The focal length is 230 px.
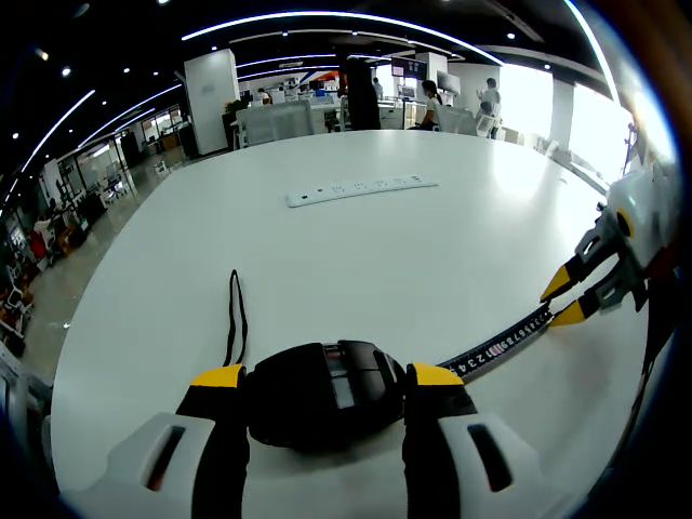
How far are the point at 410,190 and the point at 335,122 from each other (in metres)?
3.037

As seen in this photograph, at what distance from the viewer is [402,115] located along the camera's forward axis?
2.781 metres

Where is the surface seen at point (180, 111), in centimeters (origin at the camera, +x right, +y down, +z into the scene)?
(-374.3, -363.4, 363.6)

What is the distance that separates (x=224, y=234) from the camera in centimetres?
31.6

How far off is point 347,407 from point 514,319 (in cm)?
20.9

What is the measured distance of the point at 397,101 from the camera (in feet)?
9.298

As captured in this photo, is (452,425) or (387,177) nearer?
(452,425)

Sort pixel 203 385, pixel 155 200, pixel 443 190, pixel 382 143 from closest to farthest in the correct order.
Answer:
pixel 203 385 < pixel 443 190 < pixel 155 200 < pixel 382 143

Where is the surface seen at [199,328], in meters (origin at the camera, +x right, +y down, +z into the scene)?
(-0.137, 0.066, 0.195)

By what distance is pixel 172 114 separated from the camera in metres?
3.632

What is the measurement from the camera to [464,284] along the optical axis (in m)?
0.220

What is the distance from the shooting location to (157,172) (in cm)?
361.2

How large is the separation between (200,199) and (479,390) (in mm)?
563

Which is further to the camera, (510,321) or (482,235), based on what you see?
(482,235)

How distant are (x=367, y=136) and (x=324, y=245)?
2.192ft

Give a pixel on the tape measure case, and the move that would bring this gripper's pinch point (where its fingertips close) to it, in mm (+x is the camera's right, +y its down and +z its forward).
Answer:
(325, 409), offset (-7, -4, -43)

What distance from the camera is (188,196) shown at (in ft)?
1.510

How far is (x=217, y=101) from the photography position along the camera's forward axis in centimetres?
353.8
